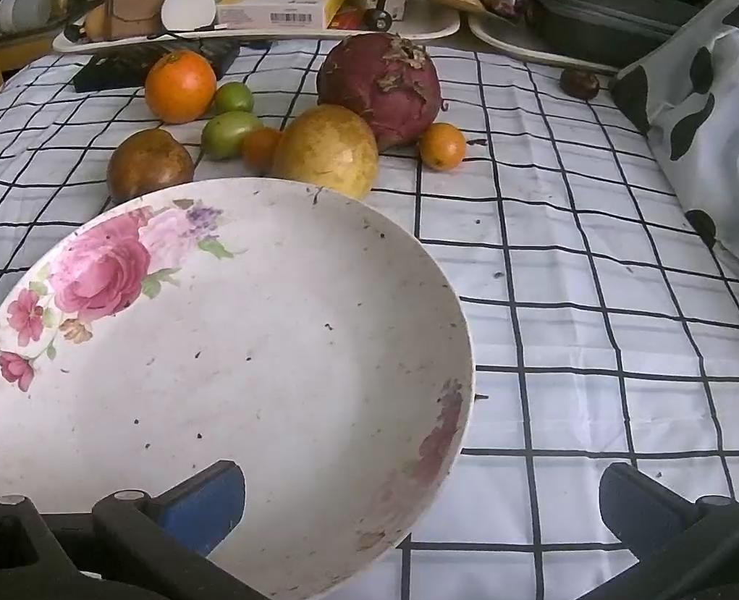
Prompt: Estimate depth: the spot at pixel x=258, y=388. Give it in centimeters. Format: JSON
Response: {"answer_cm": 21}

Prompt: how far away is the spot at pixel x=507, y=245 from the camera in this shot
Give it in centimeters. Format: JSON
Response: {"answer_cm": 28}

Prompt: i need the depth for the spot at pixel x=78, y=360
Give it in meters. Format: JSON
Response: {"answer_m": 0.21}

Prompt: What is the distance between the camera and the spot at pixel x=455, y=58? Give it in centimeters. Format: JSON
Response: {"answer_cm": 43}

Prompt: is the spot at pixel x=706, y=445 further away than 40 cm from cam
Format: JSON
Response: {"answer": false}

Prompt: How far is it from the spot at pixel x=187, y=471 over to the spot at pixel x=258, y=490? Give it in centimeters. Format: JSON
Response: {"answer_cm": 3}

